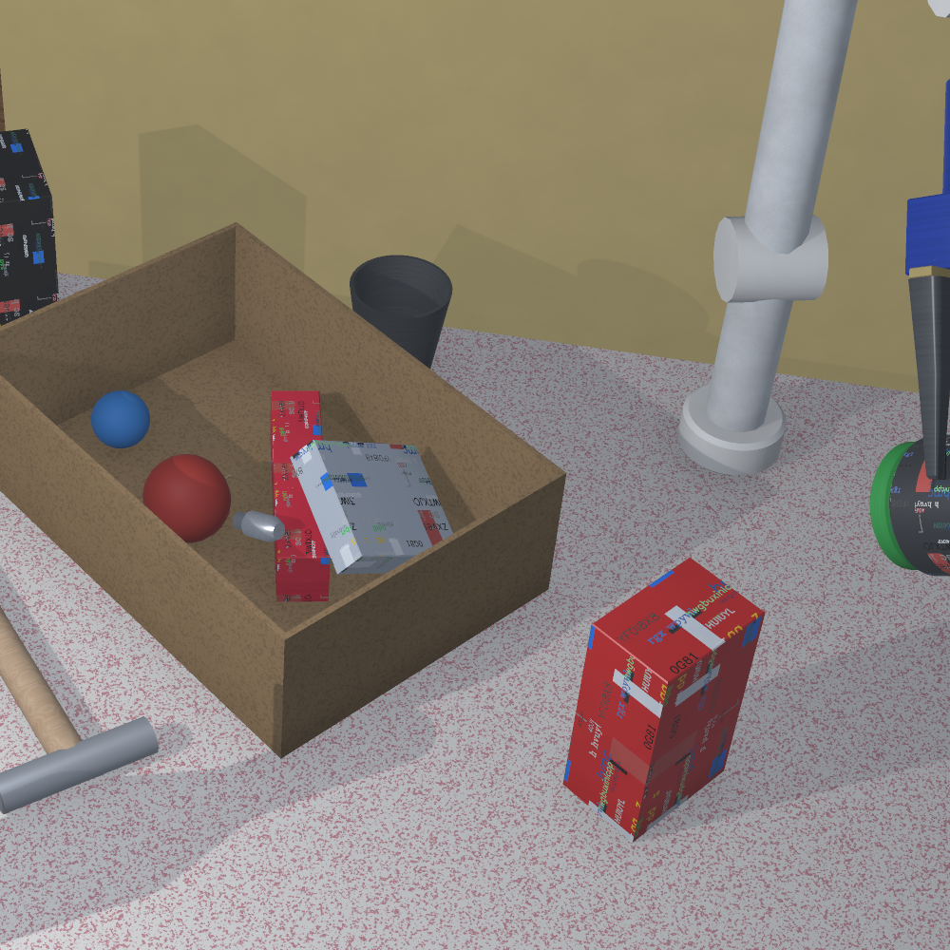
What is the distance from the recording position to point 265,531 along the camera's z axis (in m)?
1.471

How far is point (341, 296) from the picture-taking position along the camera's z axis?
2.028 meters

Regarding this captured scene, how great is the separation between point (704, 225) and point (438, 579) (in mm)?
641

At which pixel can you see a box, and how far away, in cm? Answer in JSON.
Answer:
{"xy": [291, 503], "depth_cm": 151.2}

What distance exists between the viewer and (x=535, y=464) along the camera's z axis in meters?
1.474

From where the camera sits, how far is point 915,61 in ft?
5.840

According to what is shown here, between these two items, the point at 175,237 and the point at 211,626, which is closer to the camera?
the point at 211,626

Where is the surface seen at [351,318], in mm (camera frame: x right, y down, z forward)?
(-95, -121, 1573)

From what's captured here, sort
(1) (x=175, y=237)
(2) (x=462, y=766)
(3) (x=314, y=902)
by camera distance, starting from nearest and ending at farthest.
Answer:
1. (3) (x=314, y=902)
2. (2) (x=462, y=766)
3. (1) (x=175, y=237)

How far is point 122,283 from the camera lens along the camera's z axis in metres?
1.586

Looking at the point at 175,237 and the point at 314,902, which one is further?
the point at 175,237

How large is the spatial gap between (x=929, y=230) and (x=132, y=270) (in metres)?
0.676

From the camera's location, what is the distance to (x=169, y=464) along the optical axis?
4.949 feet

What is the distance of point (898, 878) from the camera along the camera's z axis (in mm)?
1367

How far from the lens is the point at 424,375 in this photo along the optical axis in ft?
5.028

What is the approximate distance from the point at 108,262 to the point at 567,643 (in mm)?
766

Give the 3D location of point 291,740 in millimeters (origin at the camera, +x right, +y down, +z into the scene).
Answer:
(-126, 182, 1394)

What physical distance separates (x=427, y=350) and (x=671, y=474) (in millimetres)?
225
